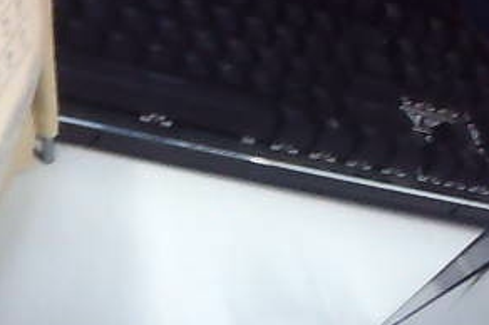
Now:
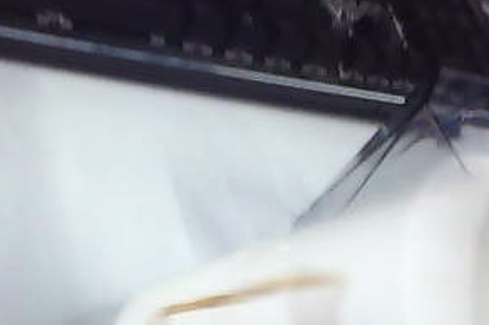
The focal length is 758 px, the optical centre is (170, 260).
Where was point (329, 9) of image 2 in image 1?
[408, 115]
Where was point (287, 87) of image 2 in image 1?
[366, 188]
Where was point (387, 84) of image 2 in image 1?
[463, 189]
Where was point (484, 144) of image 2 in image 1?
out of view
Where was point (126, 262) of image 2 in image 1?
out of view
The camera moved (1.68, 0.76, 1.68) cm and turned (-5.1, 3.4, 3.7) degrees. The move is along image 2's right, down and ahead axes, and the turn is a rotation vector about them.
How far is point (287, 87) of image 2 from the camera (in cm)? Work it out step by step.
In image 1: (366, 188)
Lens distortion: small
Without the rotation = (366, 188) rotated by (5.1, -3.4, -3.7) degrees = (314, 109)
Disparity in x = 314 − 287 = 27 px
Pixels from centre = 314 − 170 = 144 px
Depth = (focal length × move right − pixels from centre × move ahead) ÷ disparity = (758 × 1.68 − 144 × 1.68) ÷ 27 = (1273.44 − 241.92) ÷ 27 = 1031.52 ÷ 27 = 38.2 cm
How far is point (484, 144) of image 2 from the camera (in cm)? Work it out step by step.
In image 1: out of view, so can't triangulate
Depth by eye ≈ 50.2 cm
